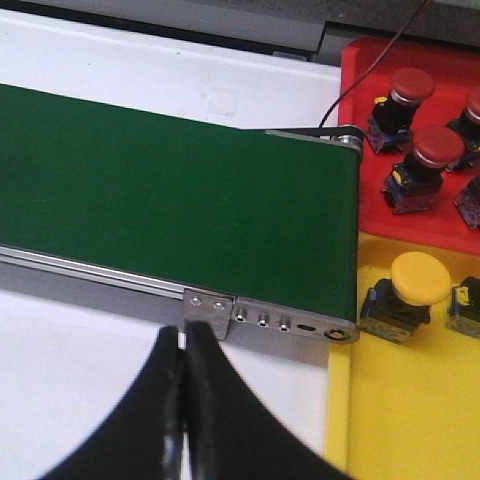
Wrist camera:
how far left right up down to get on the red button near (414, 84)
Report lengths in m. Right by 0.192 m, then up by 0.037 m.
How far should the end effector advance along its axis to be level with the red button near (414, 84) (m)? 0.340 m.
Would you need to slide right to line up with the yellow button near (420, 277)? Yes.
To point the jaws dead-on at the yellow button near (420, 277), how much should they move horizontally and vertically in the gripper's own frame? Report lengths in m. Right by 0.148 m, then down by 0.069 m.
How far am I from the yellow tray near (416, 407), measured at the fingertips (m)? 0.295 m.
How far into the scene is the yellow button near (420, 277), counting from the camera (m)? 0.316 m.
